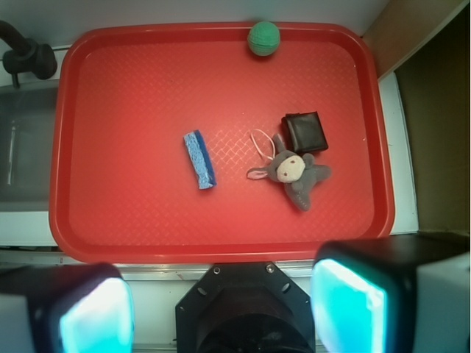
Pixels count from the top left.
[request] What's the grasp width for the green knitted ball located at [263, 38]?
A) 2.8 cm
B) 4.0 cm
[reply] B)
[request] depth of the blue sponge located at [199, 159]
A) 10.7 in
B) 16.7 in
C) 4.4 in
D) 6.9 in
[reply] A)
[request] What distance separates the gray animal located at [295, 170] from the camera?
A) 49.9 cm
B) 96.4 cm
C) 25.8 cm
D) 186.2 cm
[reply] C)
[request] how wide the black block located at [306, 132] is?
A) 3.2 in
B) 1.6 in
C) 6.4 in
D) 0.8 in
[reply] B)
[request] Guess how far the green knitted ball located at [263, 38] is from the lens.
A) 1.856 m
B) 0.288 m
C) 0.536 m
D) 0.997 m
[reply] B)
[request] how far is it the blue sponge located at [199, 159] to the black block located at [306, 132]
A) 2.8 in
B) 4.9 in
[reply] B)
